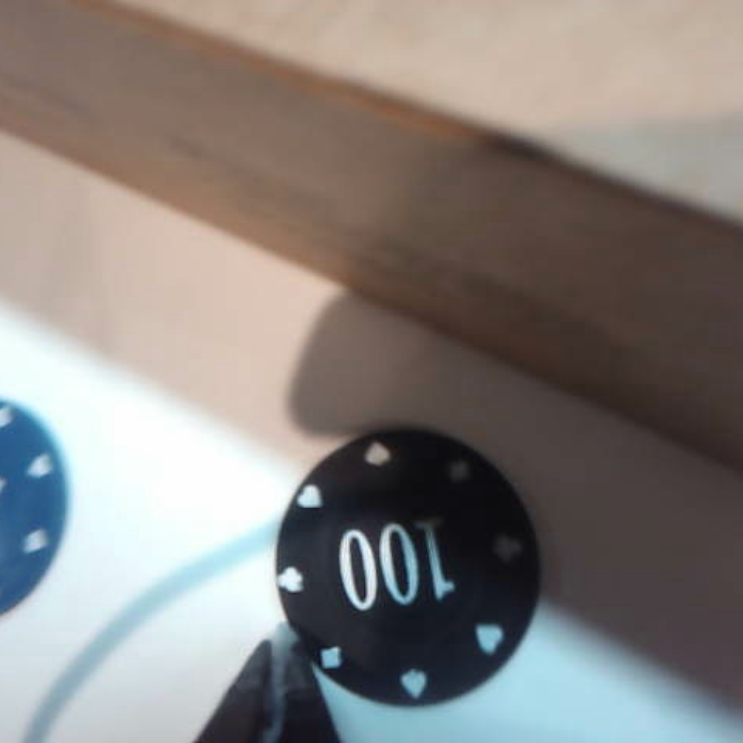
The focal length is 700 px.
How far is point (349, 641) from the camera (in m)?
0.103
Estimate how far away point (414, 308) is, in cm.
10.0
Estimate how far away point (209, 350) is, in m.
0.118
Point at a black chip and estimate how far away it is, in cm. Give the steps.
Position in the image: (407, 564)
Edges: (338, 449), (478, 683)
Span in the image = √((478 - 338)² + (683 - 449)²) = 273 px
True span ≈ 3.8 cm
Distance from the camera = focal length · true span / span in the image = 700 · 3.8 / 273 = 9.7 cm
